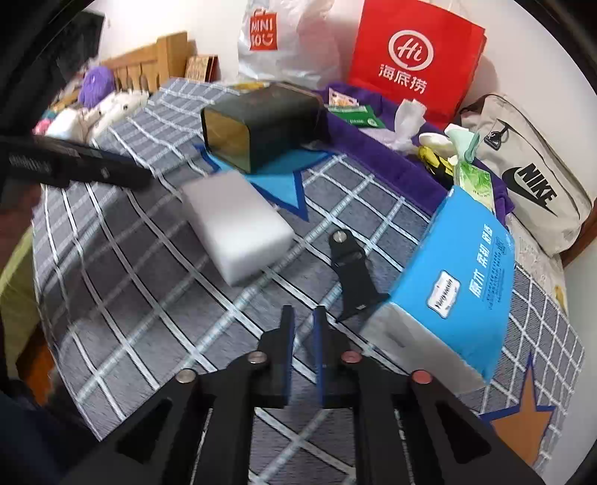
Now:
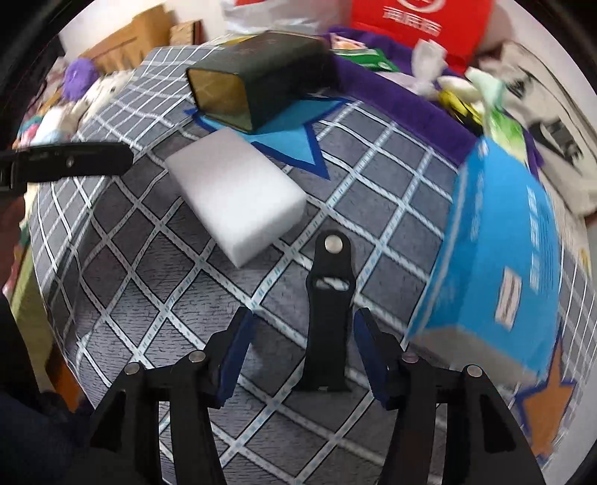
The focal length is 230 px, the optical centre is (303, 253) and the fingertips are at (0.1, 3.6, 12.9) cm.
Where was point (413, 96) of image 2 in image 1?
[390, 152]
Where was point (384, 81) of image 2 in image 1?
[366, 138]
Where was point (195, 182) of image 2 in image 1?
[203, 209]
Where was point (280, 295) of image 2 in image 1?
[259, 304]
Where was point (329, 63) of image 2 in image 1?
[322, 119]
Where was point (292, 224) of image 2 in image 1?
[280, 252]
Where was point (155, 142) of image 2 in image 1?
[166, 168]
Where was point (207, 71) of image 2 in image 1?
[218, 114]
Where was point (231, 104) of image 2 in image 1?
[236, 146]
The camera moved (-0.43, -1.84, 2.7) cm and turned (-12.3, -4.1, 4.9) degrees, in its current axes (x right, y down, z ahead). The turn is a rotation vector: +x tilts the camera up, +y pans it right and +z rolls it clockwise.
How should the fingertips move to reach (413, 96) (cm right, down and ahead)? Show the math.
Match in image 1: (390, 152)
Lens distortion: too large to triangulate
Depth ~ 15.4 cm
Right of the camera ~ 10.0 cm
Down from the camera ~ -14.3 cm
Offset = (right, down, depth) - fingertips = (10.0, -14.3, 15.4) - (0.1, 3.6, 12.9) = (9.9, -17.9, 2.5) cm
Would the fingertips close on that exact spot? no
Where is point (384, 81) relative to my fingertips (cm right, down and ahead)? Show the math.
Match in image 1: (366, 138)
Lens distortion: too large to triangulate
Depth ~ 16.1 cm
Right of the camera ~ 7.7 cm
Down from the camera ~ -16.3 cm
Offset = (right, down, depth) - fingertips = (7.7, -16.3, 16.1) - (0.1, 3.6, 12.9) = (7.6, -19.9, 3.2) cm
Would the fingertips close on that exact spot? no
